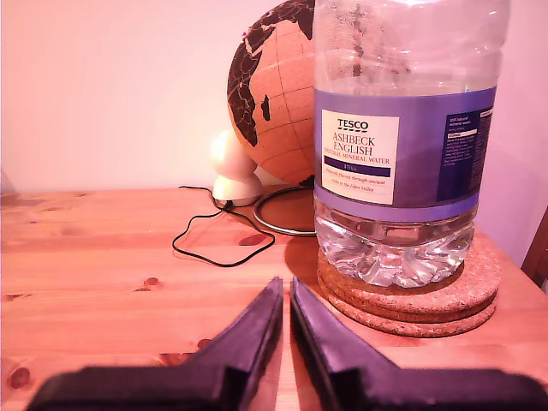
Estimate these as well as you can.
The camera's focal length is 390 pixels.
Operator: i need the depth for point (461, 69)
Tell me briefly.
Robot: The z-distance from the camera to point (461, 69) is 28.2 cm.
Operator: What distance separates the globe from the camera? Tell me briefly. Don't guess: give "absent" if it isn't shown.
Robot: Seen from the camera, the globe lies at a depth of 44.7 cm.
Operator: Does the camera see point (431, 253) from a shorter distance than point (473, 44)? Reply YES or NO.
Robot: NO.
